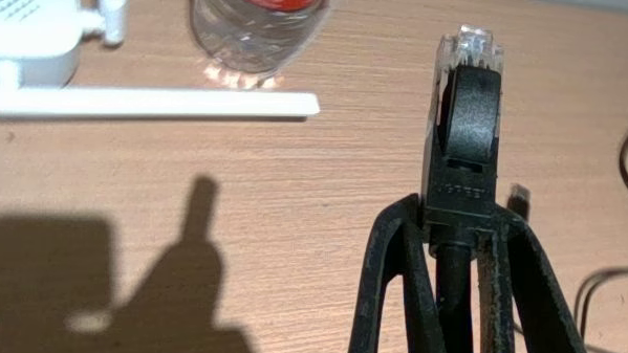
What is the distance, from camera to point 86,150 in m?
0.40

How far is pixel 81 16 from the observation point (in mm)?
408

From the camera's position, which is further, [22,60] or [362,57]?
[362,57]

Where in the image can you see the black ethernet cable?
(467,129)

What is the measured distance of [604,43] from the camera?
61.9 centimetres

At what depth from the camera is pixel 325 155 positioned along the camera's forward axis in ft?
1.49

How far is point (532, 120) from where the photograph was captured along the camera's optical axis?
53.5 cm

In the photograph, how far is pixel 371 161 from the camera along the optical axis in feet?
1.52

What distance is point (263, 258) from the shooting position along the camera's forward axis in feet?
1.32

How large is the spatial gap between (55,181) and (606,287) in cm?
36.8

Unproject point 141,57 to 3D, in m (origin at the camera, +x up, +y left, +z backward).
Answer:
(0.072, 0.104, -0.441)

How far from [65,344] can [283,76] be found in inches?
8.89

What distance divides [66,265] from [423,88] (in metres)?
0.28

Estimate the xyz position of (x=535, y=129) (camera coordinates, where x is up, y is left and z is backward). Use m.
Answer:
(0.037, -0.177, -0.531)

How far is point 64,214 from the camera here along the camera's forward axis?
1.250 feet

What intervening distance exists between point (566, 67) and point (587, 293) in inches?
8.59

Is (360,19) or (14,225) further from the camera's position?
(360,19)
